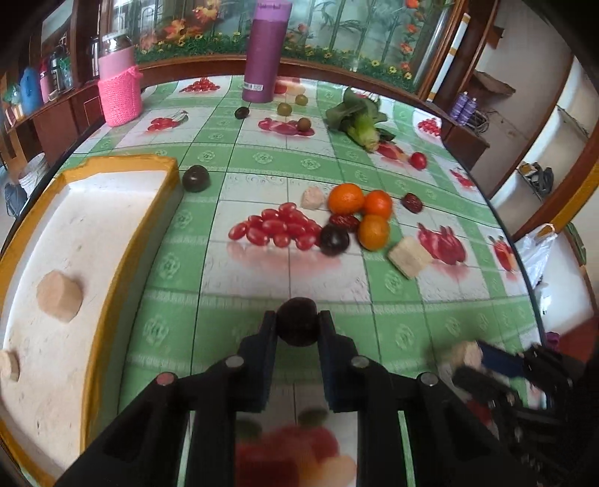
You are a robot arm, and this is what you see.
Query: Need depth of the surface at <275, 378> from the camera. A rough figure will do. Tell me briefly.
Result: 0.13 metres or so.
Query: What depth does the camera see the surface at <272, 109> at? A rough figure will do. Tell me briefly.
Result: Roughly 0.35 metres.
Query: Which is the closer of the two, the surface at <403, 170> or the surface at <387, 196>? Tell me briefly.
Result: the surface at <387, 196>
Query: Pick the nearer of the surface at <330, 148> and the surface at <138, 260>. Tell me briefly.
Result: Pretty sure it's the surface at <138, 260>.
